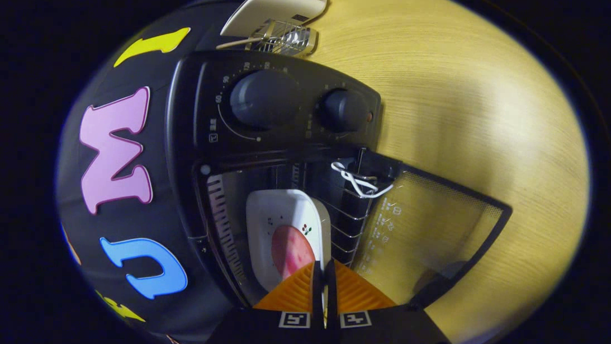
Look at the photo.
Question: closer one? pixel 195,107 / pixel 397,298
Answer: pixel 195,107

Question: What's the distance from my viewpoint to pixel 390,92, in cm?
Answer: 16.8

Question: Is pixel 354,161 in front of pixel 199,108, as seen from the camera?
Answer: No.

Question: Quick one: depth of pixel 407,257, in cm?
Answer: 15.7

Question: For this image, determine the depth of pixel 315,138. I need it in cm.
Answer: 12.5

